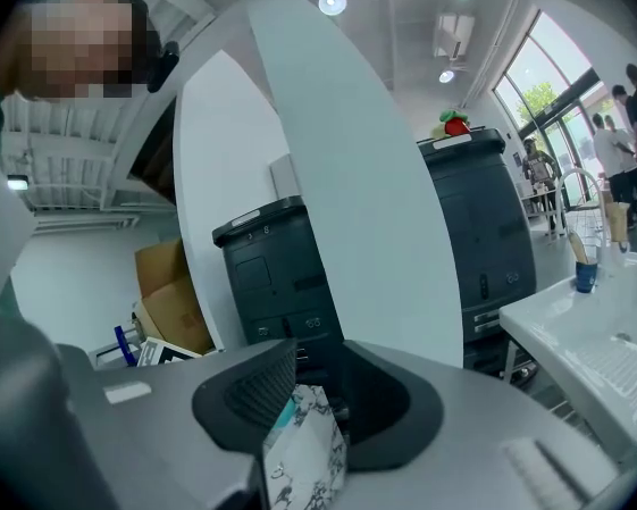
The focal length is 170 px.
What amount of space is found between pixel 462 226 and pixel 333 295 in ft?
1.713

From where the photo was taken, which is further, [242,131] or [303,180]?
[242,131]

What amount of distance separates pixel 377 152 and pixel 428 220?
0.134 m

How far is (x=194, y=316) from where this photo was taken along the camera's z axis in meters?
0.872

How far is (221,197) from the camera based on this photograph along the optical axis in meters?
1.060

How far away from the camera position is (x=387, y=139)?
0.775ft

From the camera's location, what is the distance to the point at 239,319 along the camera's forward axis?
925 mm

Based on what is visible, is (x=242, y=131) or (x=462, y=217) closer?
(x=462, y=217)

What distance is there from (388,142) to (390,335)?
1.067 ft

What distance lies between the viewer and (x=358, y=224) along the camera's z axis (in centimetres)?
27.1

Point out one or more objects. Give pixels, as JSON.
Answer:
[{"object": "table", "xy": [300, 471]}]

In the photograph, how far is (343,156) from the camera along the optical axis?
0.868 feet

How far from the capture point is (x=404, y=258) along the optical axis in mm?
252

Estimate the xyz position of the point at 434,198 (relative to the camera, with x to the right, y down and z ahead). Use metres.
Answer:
(0.175, -0.087, 0.225)

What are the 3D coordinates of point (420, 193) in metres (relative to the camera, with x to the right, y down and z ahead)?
(0.155, -0.094, 0.231)

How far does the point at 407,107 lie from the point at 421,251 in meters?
6.669

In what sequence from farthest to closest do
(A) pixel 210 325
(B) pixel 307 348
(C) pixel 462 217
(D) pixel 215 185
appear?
(D) pixel 215 185 → (A) pixel 210 325 → (B) pixel 307 348 → (C) pixel 462 217

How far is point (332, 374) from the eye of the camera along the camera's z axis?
624 mm
